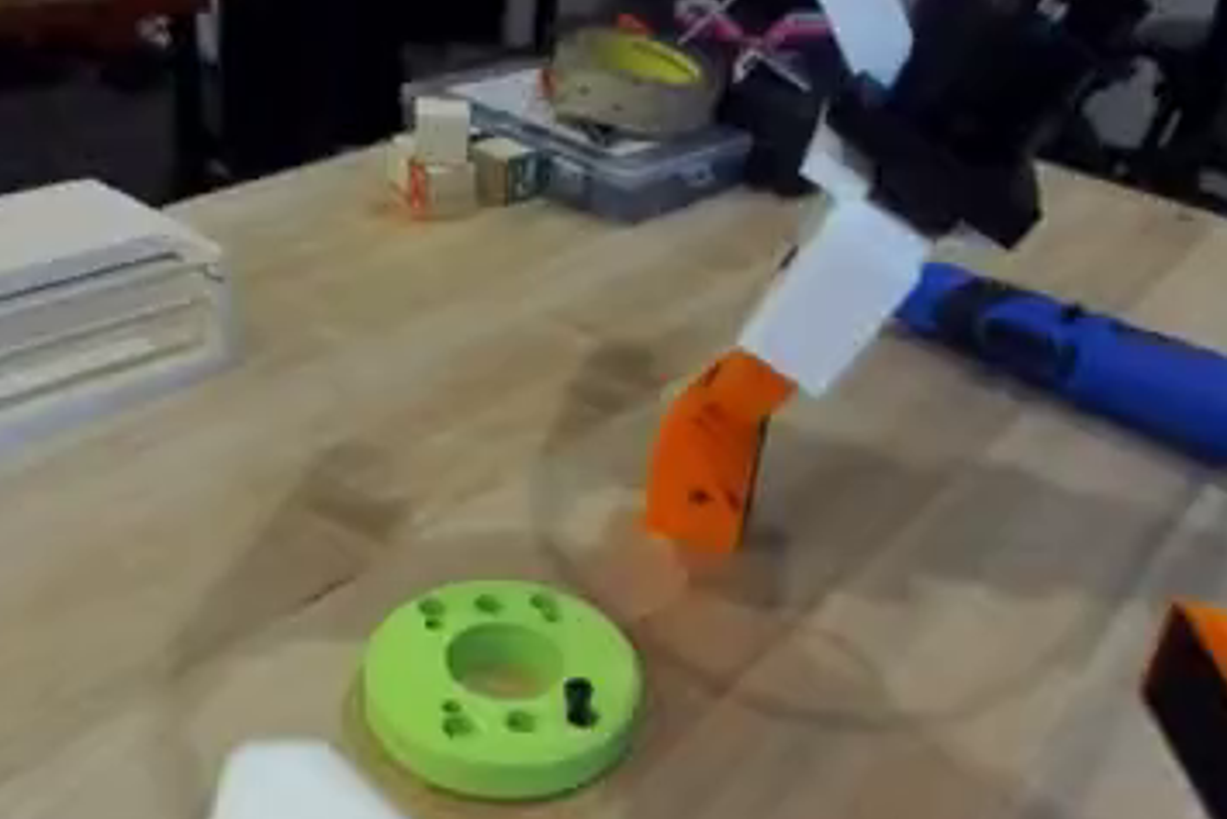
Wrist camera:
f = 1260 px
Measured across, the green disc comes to 8.6 centimeters.
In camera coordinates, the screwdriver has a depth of 57.8 centimeters.
